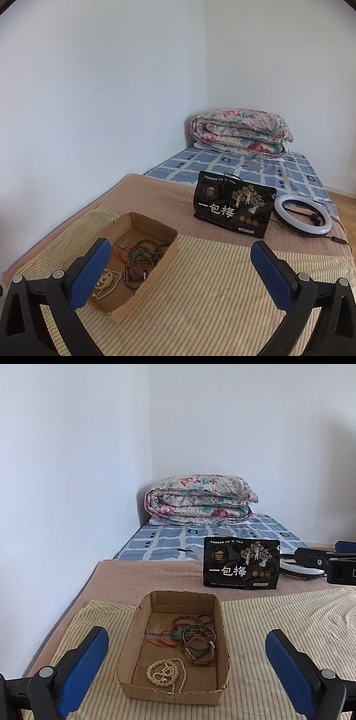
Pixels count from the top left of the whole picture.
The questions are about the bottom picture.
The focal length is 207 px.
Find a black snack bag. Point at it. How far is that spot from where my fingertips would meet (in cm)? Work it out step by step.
Where the fingertips would meet: pixel (183, 626), depth ~ 13.1 cm
Black snack bag: pixel (241, 568), depth ~ 60.0 cm
Ahead = object depth - fingertip depth = 60.0 - 13.1 = 46.9 cm
Right of the fingertips ~ 17.1 cm
Down from the fingertips ~ -4.9 cm
Distance = sqrt(ahead**2 + right**2 + down**2) = sqrt(46.9**2 + 17.1**2 + (-4.9)**2) = 50.2 cm
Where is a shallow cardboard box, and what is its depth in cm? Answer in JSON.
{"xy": [134, 656], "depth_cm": 36.3}
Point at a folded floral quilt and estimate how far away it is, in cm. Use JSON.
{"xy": [201, 501], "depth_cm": 127.8}
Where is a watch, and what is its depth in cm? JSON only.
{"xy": [199, 651], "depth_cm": 39.5}
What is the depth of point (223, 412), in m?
1.341
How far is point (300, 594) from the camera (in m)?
0.559
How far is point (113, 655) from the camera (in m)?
0.381
